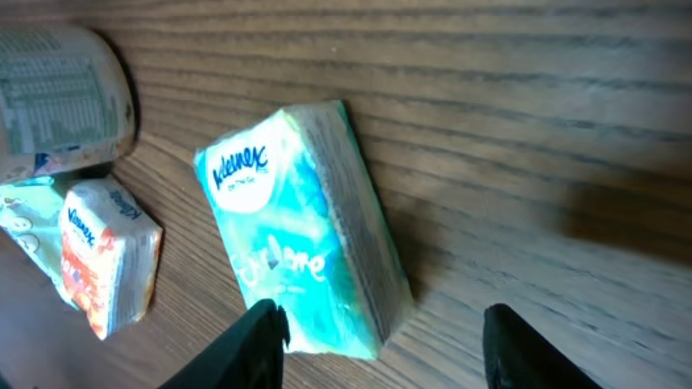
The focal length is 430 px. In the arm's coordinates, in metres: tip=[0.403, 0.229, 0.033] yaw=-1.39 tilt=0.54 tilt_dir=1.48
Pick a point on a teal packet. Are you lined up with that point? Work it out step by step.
Teal packet: at (282, 174)
Going straight down, the gripper lands at: (460, 253)
Offset right in the picture ≈ -0.042 m
Offset up in the picture ≈ 0.025 m
Picture right, in the arm's axes = (cos(yaw), sin(yaw)) = (cos(-1.39), sin(-1.39)) = (0.180, -0.984)
Picture up, in the arm's axes = (-sin(yaw), cos(yaw)) = (0.984, 0.180)
Move = offset right * picture right + offset up * picture up = -0.042 * (0.180, -0.984) + 0.025 * (0.984, 0.180) = (0.017, 0.046) m
Goal = tip + move = (0.403, 0.229) + (0.017, 0.046) = (0.420, 0.275) m
Length of the move = sqrt(0.017^2 + 0.046^2) = 0.049 m
Lined up (within 0.02 m)? 0.049 >= 0.02, so no
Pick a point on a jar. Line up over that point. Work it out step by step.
Jar: at (53, 95)
Going straight down, the gripper lands at: (460, 253)
Offset right in the picture ≈ -0.165 m
Offset up in the picture ≈ 0.039 m
Picture right, in the arm's axes = (cos(yaw), sin(yaw)) = (cos(-1.39), sin(-1.39)) = (0.180, -0.984)
Picture up, in the arm's axes = (-sin(yaw), cos(yaw)) = (0.984, 0.180)
Move = offset right * picture right + offset up * picture up = -0.165 * (0.180, -0.984) + 0.039 * (0.984, 0.180) = (0.009, 0.169) m
Goal = tip + move = (0.403, 0.229) + (0.009, 0.169) = (0.412, 0.398) m
Length of the move = sqrt(0.009^2 + 0.169^2) = 0.169 m
Lined up before the move (within 0.02 m)? 0.169 >= 0.02, so no
